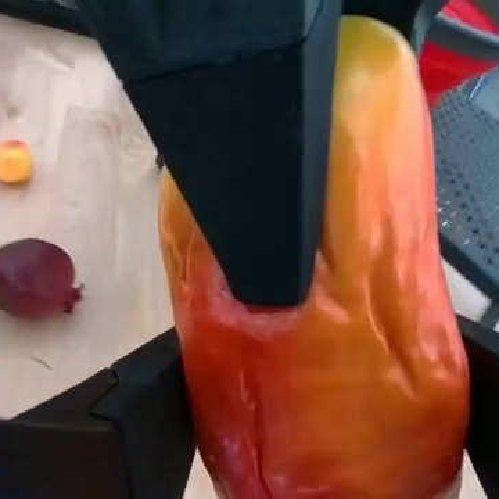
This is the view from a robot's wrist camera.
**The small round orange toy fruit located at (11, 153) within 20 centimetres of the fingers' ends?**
No.

